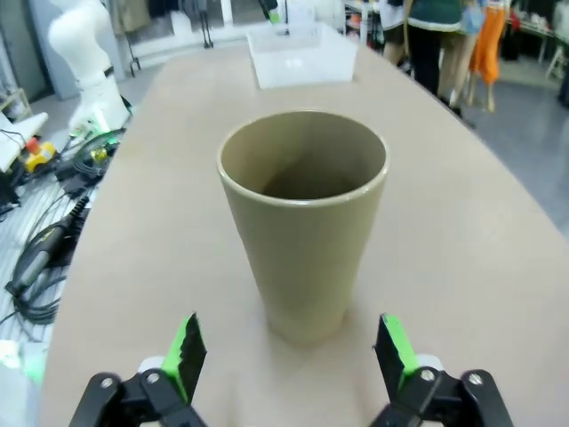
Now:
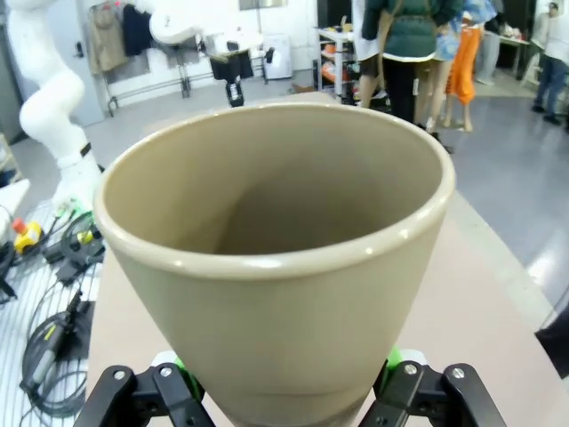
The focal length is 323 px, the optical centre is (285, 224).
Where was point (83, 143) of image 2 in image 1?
[107, 65]
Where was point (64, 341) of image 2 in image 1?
[62, 244]
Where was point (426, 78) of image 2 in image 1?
[451, 51]
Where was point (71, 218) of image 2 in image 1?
[87, 138]
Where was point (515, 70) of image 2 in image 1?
[540, 60]
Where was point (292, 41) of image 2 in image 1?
[318, 11]
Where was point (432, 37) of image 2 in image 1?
[458, 8]
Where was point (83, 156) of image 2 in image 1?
[106, 77]
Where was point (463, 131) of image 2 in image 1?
[485, 110]
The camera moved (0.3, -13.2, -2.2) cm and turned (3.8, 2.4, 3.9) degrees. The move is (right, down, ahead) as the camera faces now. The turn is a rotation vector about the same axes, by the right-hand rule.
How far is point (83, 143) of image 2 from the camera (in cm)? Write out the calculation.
Same point in image 1: (107, 65)
Lens distortion: too large to triangulate
Depth by eye: about 72.7 cm
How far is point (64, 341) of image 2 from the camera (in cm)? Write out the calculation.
Same point in image 1: (62, 244)
Lens distortion: too large to triangulate
Depth by eye: about 51.8 cm
